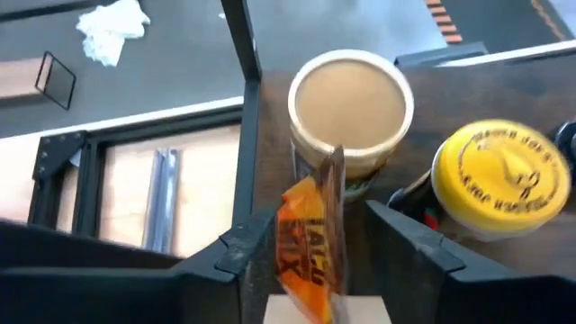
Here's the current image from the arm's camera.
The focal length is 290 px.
10 cm wide hole, the yellow-lidded jar pass or not
Yep.

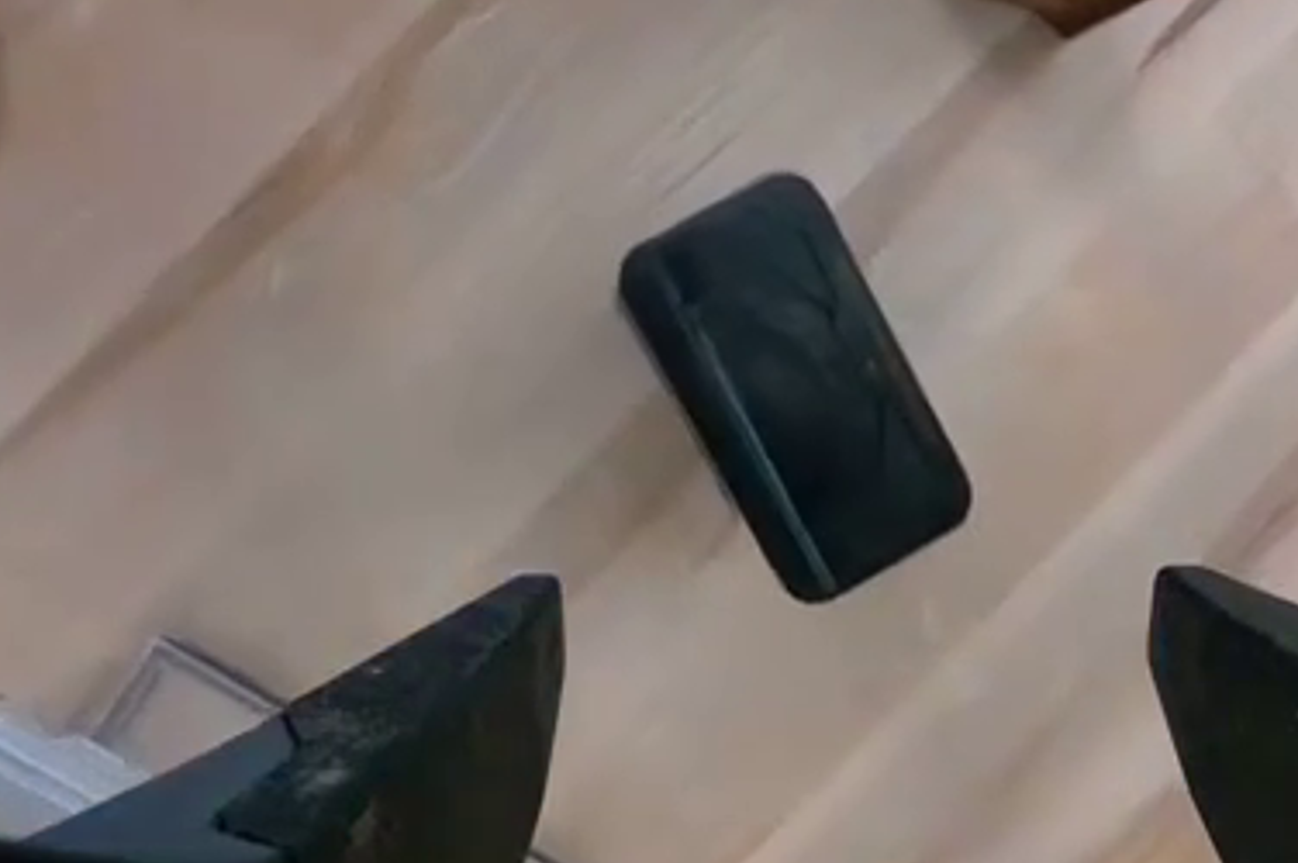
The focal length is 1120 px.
1.4 cm wide hole, the black rectangular pepper tin pass or not
Nope.

